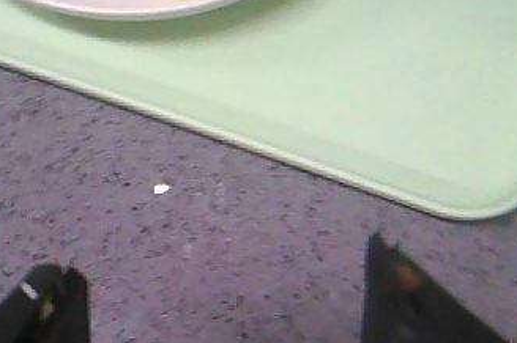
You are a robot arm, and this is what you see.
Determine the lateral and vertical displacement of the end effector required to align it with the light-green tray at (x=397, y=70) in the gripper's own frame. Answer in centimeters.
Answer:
7.6 to the right, 3.1 down
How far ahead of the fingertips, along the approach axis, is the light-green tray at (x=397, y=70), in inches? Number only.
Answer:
8.5
